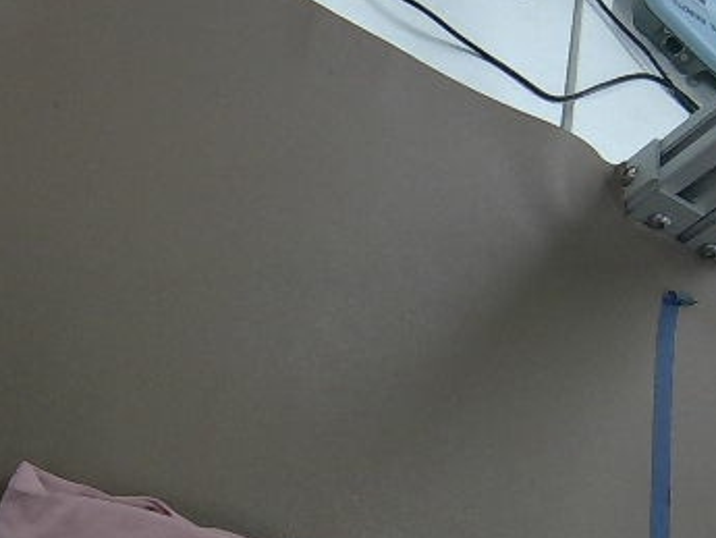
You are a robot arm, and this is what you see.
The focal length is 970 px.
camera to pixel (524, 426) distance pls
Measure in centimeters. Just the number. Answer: 37.9
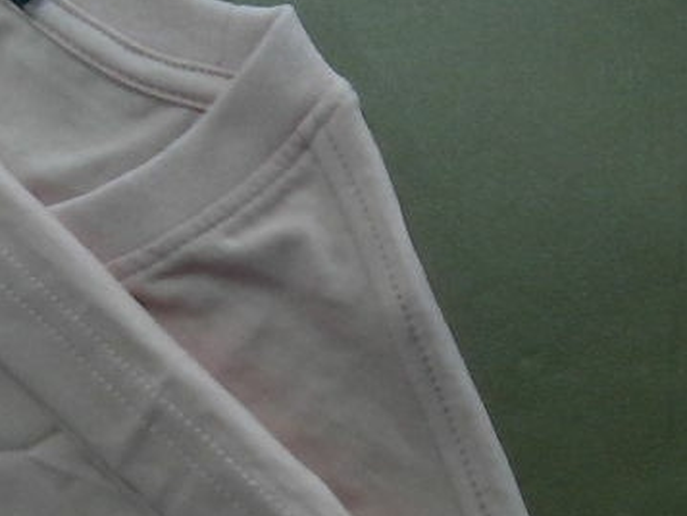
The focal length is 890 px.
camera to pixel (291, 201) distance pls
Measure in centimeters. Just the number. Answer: 18.6
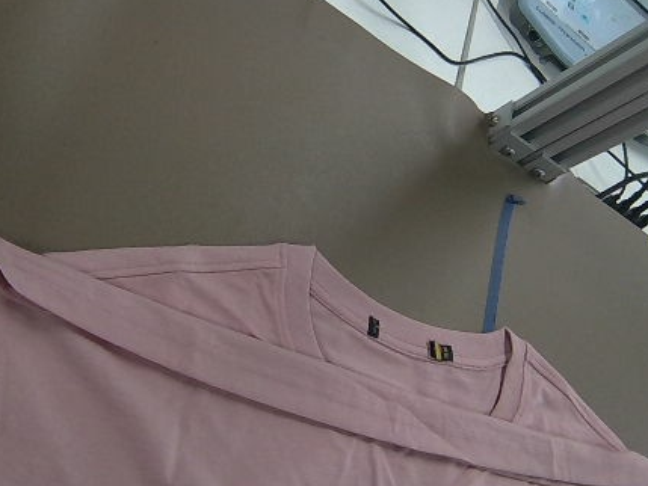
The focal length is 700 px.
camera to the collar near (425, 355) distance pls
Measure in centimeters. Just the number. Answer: 44.0
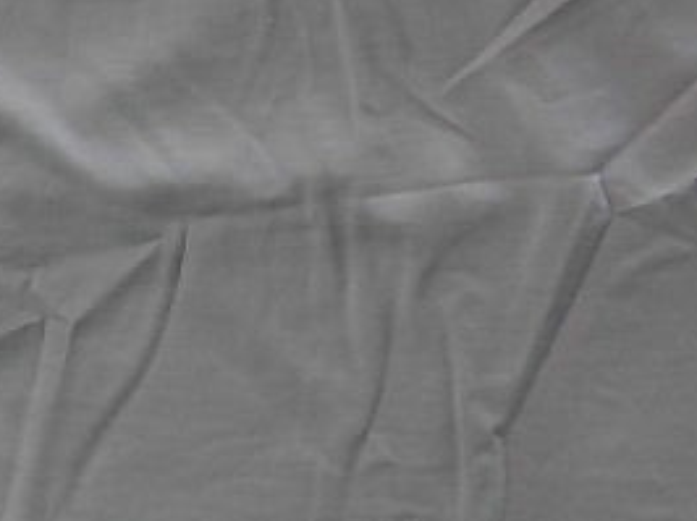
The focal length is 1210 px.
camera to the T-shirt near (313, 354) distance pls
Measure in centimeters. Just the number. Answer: 34.4
